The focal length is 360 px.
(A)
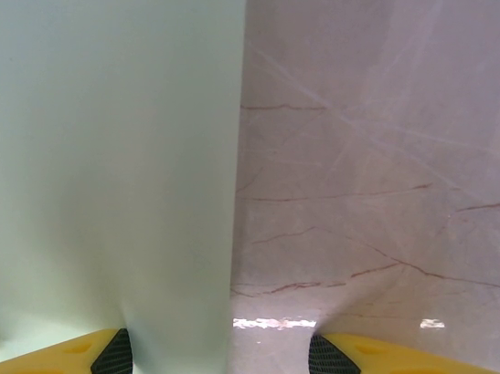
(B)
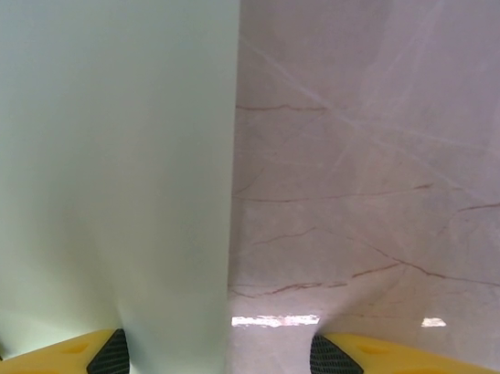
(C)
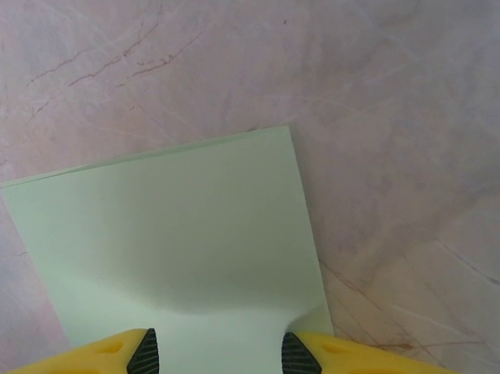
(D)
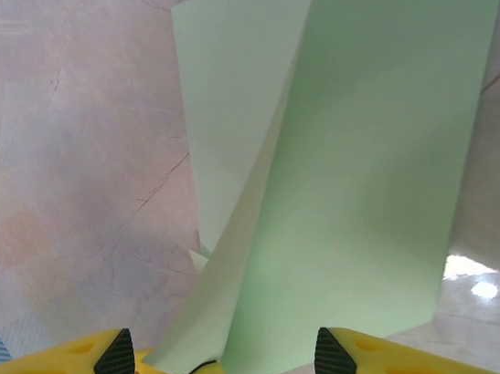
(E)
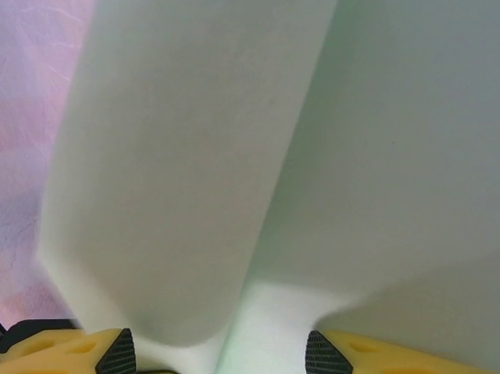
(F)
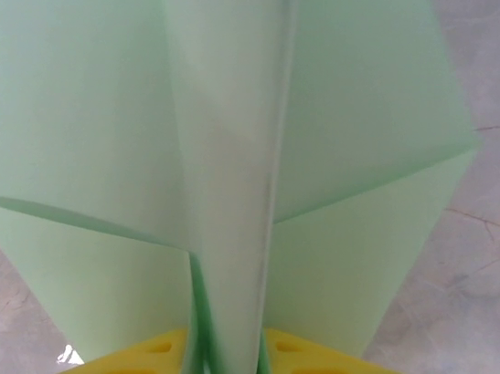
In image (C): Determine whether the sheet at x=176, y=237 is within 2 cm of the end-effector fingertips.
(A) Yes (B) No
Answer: B
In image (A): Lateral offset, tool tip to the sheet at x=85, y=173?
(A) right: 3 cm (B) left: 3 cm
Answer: B
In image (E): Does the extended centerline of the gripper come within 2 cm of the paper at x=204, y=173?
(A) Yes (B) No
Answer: B
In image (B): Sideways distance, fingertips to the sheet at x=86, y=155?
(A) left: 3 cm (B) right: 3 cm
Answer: A
